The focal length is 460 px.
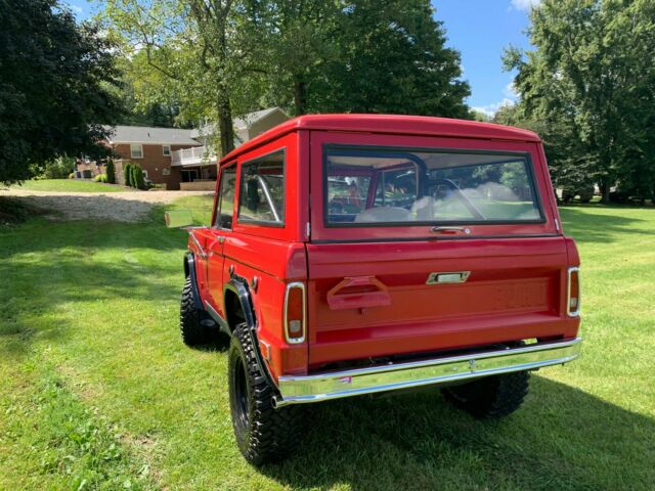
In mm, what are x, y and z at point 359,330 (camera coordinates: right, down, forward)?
(171, 454, 2459)

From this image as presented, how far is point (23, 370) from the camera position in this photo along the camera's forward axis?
4.28 meters

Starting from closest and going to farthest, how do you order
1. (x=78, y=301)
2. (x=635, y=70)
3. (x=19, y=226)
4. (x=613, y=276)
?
(x=78, y=301) < (x=613, y=276) < (x=19, y=226) < (x=635, y=70)

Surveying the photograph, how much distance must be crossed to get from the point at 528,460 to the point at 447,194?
175cm

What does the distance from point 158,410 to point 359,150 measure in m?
2.53

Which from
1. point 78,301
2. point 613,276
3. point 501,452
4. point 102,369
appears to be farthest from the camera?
point 613,276

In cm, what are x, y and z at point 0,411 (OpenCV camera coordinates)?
(-251, 128, 356)

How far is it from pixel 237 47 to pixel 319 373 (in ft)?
60.7

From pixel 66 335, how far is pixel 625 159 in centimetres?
3814

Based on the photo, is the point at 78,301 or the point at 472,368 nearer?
the point at 472,368

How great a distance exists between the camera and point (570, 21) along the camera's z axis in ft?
112

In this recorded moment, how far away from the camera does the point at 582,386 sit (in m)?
3.96

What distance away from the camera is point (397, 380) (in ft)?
7.72

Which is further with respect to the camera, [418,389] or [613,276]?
[613,276]

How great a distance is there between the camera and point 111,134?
55.4 ft

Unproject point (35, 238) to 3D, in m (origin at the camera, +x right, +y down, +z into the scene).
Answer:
(-7.70, -0.18, 12.21)

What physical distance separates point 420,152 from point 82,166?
52.8m

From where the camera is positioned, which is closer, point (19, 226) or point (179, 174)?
point (19, 226)

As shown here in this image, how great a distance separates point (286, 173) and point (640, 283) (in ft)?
25.1

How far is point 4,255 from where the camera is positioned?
10078mm

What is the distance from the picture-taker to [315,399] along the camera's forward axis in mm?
2219

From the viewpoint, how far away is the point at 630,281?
314 inches

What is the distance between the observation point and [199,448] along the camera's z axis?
3.07 metres
